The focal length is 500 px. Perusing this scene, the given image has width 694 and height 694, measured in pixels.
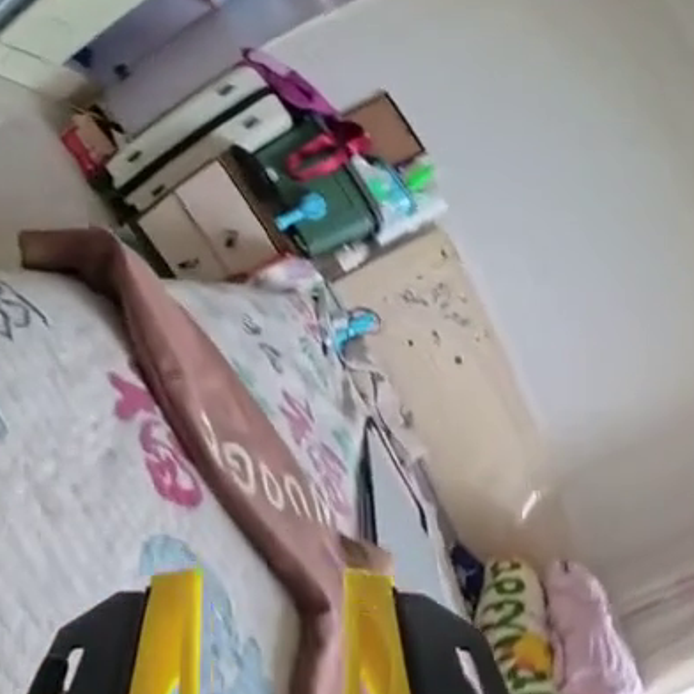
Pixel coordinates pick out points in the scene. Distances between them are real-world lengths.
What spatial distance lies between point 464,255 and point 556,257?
0.46m

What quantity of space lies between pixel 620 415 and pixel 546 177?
48.20 inches

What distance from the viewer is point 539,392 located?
2461 mm

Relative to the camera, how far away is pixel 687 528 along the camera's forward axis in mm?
2515

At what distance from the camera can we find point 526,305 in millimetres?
2428

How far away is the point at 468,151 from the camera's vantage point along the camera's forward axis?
2371 millimetres

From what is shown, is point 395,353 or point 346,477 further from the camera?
point 395,353

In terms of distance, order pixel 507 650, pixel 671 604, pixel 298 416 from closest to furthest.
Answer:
1. pixel 298 416
2. pixel 507 650
3. pixel 671 604

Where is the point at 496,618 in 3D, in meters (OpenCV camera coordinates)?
(0.676, 1.082, 1.853)

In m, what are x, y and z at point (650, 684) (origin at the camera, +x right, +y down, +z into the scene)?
(1.478, 1.336, 1.704)

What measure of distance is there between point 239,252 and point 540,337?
1.47 metres

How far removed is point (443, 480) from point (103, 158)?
2.10 meters

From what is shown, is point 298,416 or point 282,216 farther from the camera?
point 282,216

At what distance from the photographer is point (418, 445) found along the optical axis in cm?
216.5

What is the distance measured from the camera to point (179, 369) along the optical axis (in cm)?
39.8

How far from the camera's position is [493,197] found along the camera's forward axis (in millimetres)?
2385

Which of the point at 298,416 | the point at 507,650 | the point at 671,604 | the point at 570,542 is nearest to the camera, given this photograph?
the point at 298,416

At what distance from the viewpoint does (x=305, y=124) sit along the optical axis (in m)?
2.01

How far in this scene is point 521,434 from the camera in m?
2.48

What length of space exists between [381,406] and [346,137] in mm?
1088

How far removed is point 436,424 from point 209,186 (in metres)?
1.44

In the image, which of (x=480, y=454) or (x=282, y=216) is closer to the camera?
(x=282, y=216)

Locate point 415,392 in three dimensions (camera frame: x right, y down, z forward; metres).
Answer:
(0.319, 0.201, 2.381)
